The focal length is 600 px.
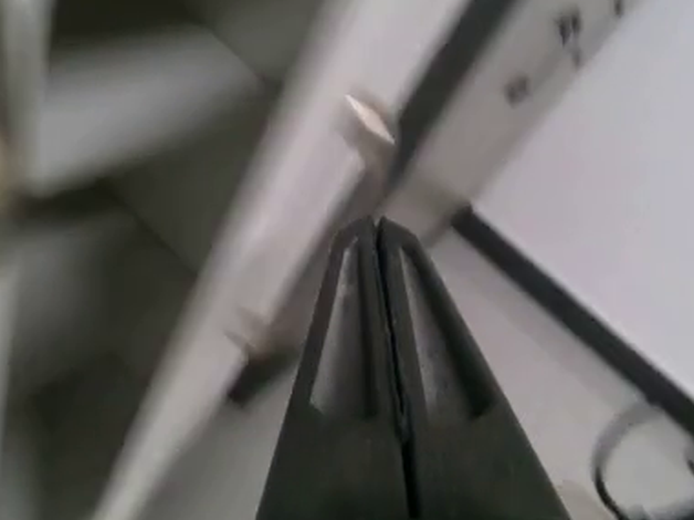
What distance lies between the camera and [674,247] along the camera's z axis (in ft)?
3.193

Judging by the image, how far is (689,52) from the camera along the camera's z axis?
0.867 meters

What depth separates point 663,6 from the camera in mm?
818

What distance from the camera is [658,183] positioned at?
942mm

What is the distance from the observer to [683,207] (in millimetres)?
952

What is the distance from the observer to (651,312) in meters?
0.999

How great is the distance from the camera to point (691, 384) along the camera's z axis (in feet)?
3.256
